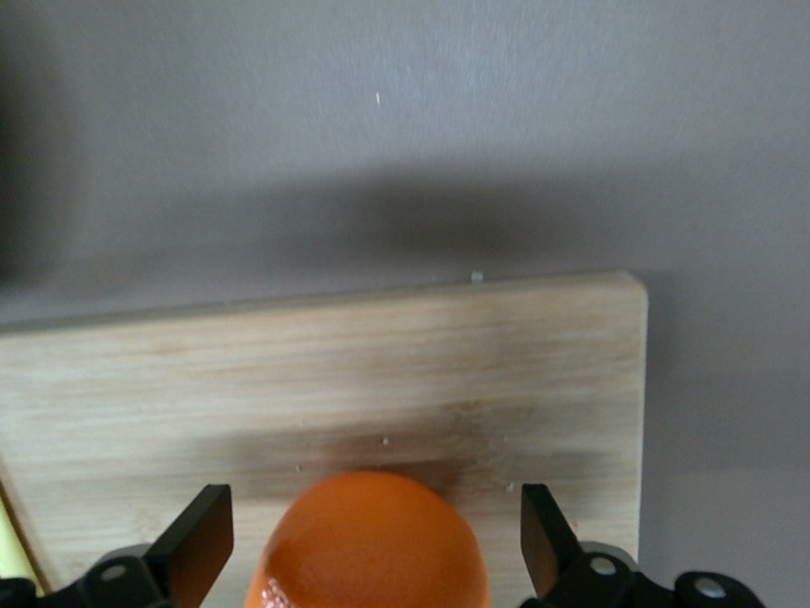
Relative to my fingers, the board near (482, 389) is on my right.
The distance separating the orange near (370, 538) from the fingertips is 0.034 m.
